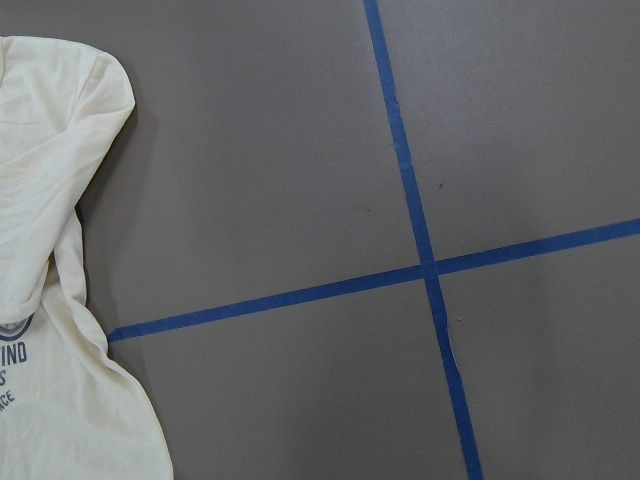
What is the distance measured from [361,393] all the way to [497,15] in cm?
29.2

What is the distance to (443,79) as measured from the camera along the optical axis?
13.46 inches

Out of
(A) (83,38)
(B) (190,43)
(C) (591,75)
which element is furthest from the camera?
(A) (83,38)

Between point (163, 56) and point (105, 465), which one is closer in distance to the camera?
point (105, 465)

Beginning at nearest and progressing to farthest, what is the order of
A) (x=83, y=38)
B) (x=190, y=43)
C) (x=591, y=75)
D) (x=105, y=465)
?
(x=591, y=75), (x=105, y=465), (x=190, y=43), (x=83, y=38)

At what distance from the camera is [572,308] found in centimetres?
30.5

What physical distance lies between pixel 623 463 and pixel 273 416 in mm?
232

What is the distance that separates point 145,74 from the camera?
40.2cm

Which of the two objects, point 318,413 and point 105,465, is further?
point 105,465

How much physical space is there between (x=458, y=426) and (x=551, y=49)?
27.1 centimetres

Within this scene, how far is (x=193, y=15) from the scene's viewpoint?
397mm

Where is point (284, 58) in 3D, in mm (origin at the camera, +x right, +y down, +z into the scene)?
(-30, -145, 373)

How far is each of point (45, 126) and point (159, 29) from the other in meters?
0.137

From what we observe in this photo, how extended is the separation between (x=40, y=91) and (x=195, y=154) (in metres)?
0.175

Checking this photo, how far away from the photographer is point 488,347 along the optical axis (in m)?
0.314

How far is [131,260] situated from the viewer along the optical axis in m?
0.384

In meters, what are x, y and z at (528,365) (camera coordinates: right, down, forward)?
(0.138, 0.084, 0.307)

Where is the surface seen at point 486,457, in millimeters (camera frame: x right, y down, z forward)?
(110, 145, 307)

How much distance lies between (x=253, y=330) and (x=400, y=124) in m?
0.191

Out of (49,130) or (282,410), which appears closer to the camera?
(282,410)

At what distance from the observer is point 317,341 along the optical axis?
0.340 meters

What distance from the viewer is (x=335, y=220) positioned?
34.8 cm

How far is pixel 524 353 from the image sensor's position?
0.309m
